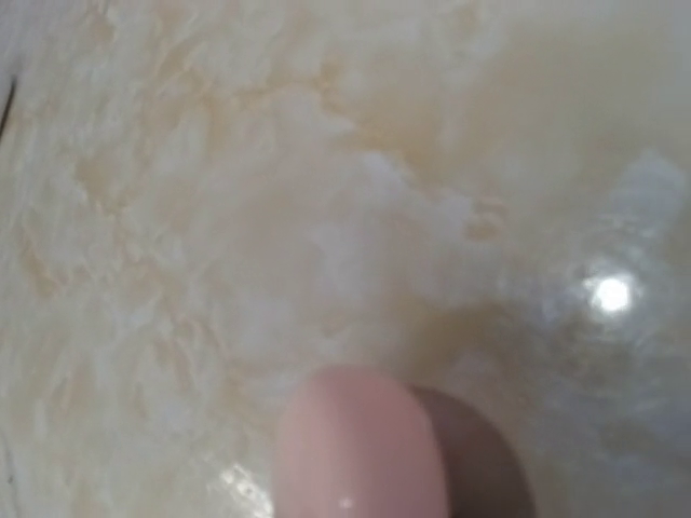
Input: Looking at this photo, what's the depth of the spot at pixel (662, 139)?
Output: 88 millimetres.
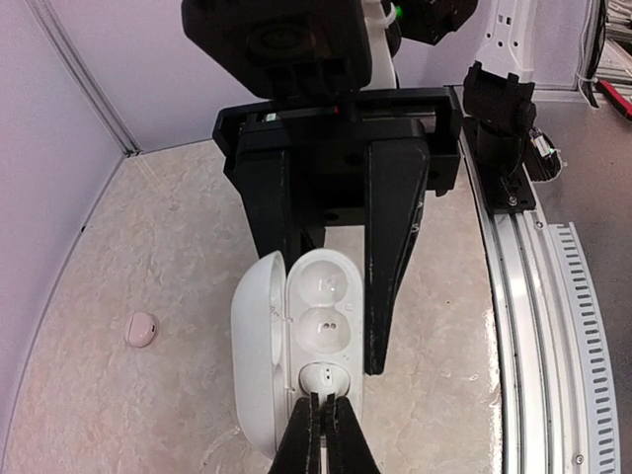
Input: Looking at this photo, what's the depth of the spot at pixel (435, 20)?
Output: 170 millimetres.
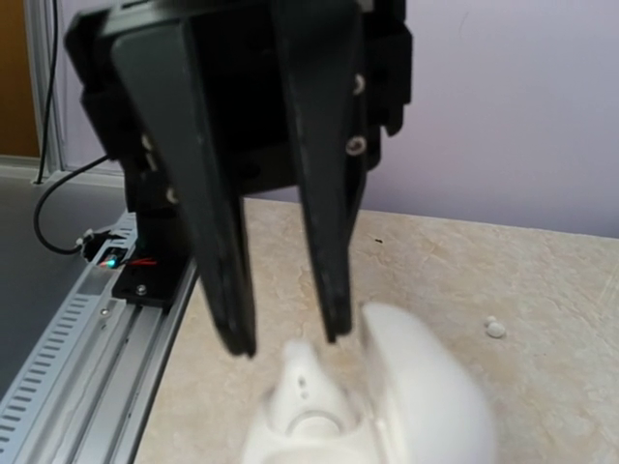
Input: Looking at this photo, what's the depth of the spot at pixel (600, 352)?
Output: 512 millimetres.
